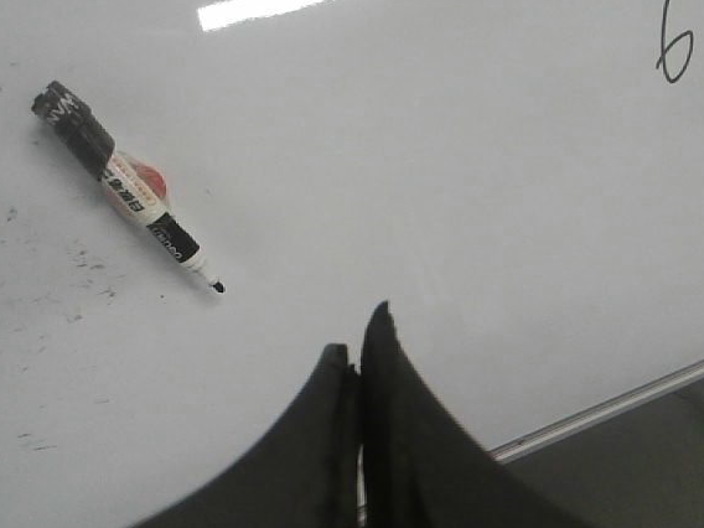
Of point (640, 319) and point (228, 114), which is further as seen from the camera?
point (640, 319)

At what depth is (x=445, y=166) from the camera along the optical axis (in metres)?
0.391

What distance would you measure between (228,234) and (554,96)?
0.748 feet

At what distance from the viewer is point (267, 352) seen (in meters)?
0.400

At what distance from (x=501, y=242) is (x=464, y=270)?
0.107 ft

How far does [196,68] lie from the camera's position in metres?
0.330

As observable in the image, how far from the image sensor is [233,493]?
69mm

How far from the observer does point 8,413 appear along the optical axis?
365mm

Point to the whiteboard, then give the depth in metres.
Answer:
(464, 201), 0.402 metres

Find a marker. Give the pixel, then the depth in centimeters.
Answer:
(127, 186), 31.5 centimeters

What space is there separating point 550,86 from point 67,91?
284mm

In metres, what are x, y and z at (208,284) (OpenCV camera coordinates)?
(-0.087, 0.012, 0.373)

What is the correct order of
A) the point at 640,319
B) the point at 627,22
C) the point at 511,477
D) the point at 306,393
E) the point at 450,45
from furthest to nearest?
the point at 640,319, the point at 627,22, the point at 450,45, the point at 306,393, the point at 511,477

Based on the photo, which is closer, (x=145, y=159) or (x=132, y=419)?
(x=145, y=159)

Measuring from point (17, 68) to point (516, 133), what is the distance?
0.946ft

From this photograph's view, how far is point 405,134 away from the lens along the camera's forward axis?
1.234 ft

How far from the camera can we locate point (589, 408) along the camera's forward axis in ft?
1.619

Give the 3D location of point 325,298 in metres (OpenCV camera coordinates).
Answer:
(-0.017, 0.022, 0.399)

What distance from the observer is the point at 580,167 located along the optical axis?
0.417m
